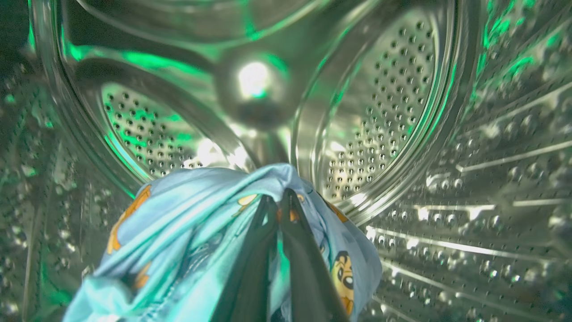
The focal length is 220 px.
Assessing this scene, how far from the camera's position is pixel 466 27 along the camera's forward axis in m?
0.247

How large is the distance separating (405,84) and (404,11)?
90 mm

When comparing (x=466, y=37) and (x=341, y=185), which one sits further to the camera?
(x=341, y=185)

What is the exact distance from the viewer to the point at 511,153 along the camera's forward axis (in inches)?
8.44

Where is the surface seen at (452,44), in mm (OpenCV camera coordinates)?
(209, -139, 263)

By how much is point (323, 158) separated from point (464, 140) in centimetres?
18.4

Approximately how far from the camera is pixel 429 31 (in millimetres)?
269

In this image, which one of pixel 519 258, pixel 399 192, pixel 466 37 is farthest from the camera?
pixel 399 192

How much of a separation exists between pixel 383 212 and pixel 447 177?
4.24 inches

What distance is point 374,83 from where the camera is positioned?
305mm

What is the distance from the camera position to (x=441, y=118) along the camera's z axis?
0.967ft

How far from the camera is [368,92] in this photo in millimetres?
312

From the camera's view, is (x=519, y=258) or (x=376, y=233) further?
(x=376, y=233)

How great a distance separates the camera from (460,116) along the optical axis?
0.277m

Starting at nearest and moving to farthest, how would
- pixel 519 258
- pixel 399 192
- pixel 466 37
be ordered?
pixel 519 258, pixel 466 37, pixel 399 192

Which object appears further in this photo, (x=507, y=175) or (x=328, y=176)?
(x=328, y=176)

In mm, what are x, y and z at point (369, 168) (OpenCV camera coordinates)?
(136, 20, 350)

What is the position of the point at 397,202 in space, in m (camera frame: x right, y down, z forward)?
(0.176, 0.073, 0.339)

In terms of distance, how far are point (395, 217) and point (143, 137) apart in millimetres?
403

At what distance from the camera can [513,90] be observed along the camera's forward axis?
216 mm

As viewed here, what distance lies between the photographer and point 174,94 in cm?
31.5

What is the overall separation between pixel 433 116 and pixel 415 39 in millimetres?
106

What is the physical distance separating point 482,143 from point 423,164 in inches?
3.22
